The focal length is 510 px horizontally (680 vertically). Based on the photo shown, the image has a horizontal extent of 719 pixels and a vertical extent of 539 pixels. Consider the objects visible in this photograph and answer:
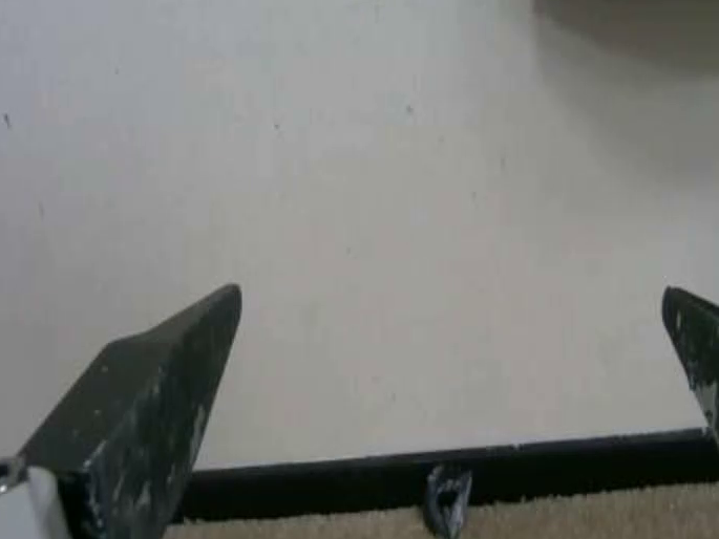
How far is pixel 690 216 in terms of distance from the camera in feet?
1.38

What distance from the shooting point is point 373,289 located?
1.540ft

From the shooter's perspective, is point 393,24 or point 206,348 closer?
point 206,348

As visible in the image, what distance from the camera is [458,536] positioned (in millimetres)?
516

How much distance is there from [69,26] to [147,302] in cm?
18.0

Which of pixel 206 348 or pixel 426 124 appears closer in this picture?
pixel 206 348

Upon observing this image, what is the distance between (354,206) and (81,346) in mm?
289

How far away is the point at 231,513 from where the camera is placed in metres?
0.57

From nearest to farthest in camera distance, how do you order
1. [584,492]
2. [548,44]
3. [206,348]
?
1. [206,348]
2. [548,44]
3. [584,492]

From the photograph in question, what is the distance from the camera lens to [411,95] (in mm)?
404

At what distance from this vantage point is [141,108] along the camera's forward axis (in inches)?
16.75

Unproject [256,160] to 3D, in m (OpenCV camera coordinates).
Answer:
(-0.083, -0.067, 0.434)

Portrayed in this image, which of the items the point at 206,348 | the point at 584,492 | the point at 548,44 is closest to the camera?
the point at 206,348

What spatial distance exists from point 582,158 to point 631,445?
25.4cm

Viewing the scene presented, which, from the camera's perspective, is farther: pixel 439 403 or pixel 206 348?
pixel 439 403

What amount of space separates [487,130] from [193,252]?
0.27 m

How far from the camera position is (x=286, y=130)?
422 millimetres

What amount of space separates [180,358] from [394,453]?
1.524 ft

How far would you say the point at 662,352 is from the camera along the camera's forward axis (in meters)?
0.47

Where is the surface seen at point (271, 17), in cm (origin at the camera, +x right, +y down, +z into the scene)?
(-6.4, -14.0, 39.3)

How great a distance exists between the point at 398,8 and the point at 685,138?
24.7 cm

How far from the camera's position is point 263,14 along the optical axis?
392 mm

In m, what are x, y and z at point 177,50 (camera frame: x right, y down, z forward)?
(-0.136, -0.124, 0.407)
